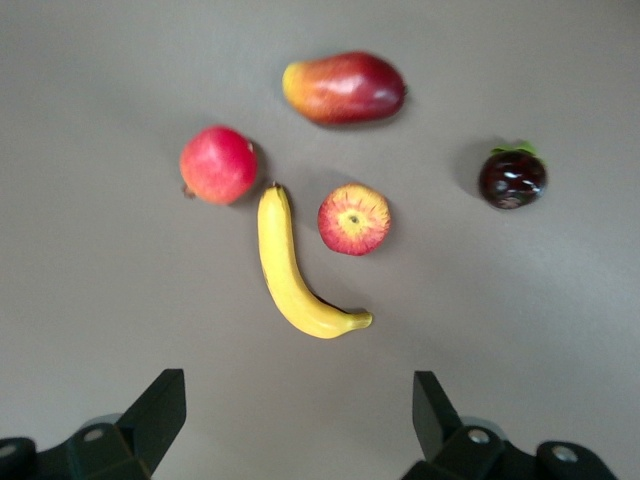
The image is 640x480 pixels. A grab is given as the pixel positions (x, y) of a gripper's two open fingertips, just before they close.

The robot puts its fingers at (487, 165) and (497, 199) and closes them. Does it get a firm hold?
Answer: No

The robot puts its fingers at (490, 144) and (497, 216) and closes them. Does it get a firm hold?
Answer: Yes

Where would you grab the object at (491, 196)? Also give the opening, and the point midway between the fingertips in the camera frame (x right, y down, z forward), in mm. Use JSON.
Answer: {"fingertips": [[500, 217], [513, 139]], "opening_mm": 79, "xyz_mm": [186, -66, 390]}

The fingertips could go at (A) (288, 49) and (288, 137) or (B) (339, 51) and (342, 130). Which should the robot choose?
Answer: B

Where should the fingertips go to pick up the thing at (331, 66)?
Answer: [[340, 46], [347, 135]]

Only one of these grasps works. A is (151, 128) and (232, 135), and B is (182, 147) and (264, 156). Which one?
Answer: B

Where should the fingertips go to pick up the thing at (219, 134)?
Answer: [[220, 121], [224, 209]]

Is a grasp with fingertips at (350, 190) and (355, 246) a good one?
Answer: No

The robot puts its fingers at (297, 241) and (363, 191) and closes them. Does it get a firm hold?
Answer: No

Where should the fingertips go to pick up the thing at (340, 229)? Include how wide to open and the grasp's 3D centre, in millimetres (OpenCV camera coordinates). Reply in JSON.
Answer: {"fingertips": [[313, 204], [394, 233]], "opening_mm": 90, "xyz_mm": [32, -27, 405]}

